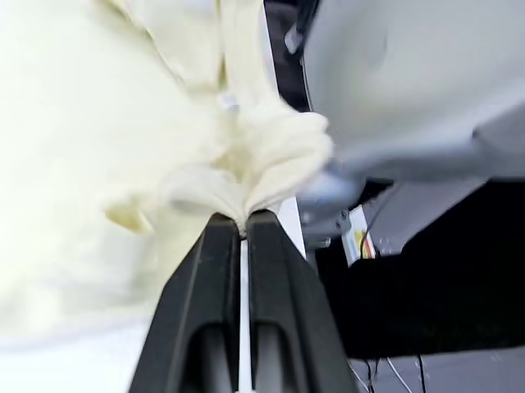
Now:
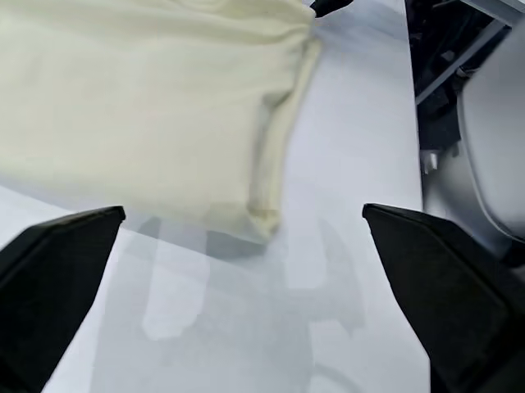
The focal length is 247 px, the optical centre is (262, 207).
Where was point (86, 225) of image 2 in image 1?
on the gripper
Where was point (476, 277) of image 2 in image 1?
on the gripper
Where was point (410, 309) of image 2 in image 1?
on the gripper
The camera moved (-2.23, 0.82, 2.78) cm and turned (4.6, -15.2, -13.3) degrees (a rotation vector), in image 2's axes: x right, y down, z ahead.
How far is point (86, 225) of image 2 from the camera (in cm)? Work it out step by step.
Match in image 1: it moves with the camera, so can't triangulate
Depth ≈ 7.8 cm
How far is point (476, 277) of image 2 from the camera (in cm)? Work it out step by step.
Match in image 1: it moves with the camera, so can't triangulate
Depth ≈ 5.3 cm
